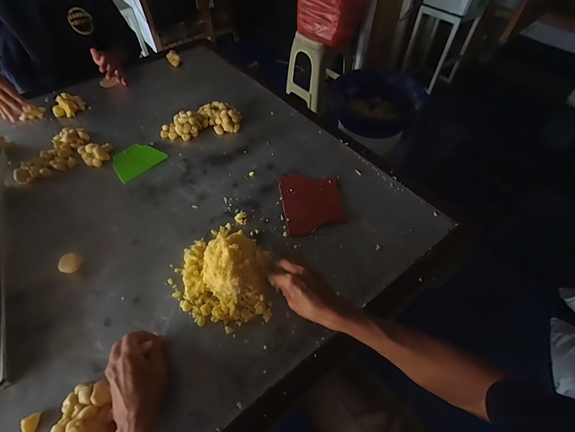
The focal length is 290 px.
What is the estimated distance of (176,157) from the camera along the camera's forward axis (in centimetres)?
75.9

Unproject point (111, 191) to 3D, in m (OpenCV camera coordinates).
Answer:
(-0.417, -0.059, 0.690)

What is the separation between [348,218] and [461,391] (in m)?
0.350

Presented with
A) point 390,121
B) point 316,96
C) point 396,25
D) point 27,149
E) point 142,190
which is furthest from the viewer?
point 396,25

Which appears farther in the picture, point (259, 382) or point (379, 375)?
point (379, 375)

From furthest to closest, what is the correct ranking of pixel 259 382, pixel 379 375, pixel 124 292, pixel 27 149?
pixel 27 149, pixel 379 375, pixel 124 292, pixel 259 382

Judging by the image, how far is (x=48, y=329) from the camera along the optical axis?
0.504 m

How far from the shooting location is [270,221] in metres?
0.641

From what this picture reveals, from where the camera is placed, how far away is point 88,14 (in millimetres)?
973

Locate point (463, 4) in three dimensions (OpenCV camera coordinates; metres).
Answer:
(1.162, -1.399, 1.924)

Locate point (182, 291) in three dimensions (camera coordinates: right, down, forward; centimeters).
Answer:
(-19.6, 14.0, 54.1)

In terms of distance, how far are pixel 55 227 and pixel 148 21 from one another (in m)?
1.715

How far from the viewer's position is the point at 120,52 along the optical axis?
3.452ft

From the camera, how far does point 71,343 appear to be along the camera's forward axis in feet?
1.626

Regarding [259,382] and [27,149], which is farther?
[27,149]

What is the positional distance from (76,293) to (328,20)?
1.770 meters

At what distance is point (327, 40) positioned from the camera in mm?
1681

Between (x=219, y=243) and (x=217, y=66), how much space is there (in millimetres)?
783

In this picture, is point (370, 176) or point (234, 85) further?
point (234, 85)

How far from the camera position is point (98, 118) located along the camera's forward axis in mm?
856

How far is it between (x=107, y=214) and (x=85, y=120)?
0.390 m

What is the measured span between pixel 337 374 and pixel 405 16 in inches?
98.14

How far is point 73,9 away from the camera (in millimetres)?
947
